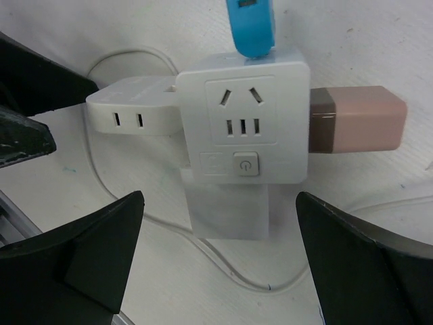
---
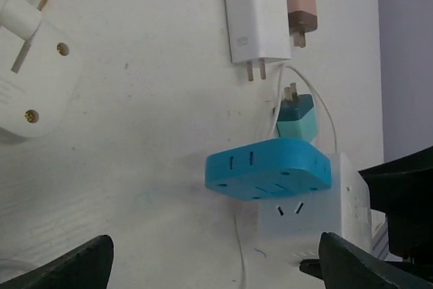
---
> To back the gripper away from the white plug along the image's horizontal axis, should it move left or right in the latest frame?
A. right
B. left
B.
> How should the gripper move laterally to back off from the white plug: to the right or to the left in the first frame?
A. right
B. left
A.
